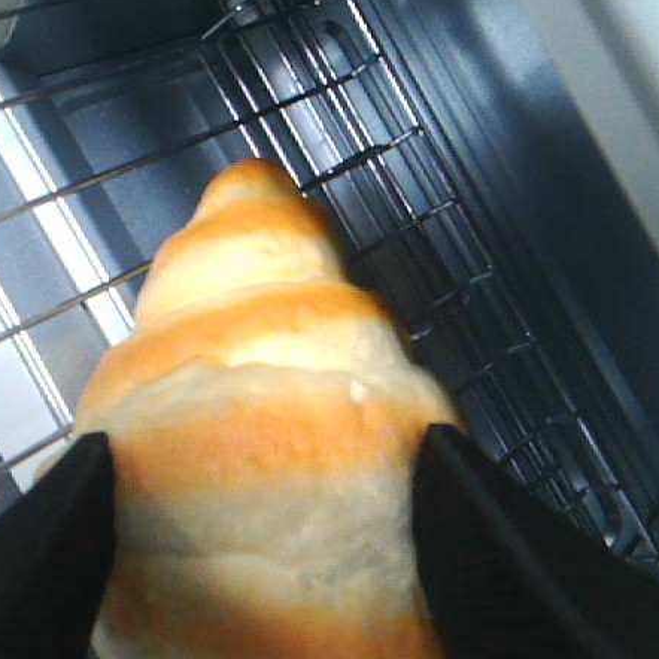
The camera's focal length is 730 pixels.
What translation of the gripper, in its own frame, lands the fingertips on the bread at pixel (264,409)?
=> Head 0.002 m to the left, 0.014 m up and 0.001 m back.
